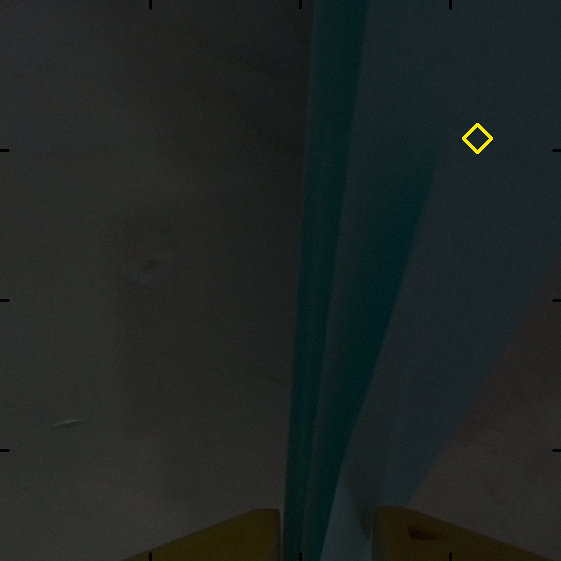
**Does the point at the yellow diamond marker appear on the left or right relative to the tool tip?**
right

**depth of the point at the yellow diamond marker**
roughly 12.8cm

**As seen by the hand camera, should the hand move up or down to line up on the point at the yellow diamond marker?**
up

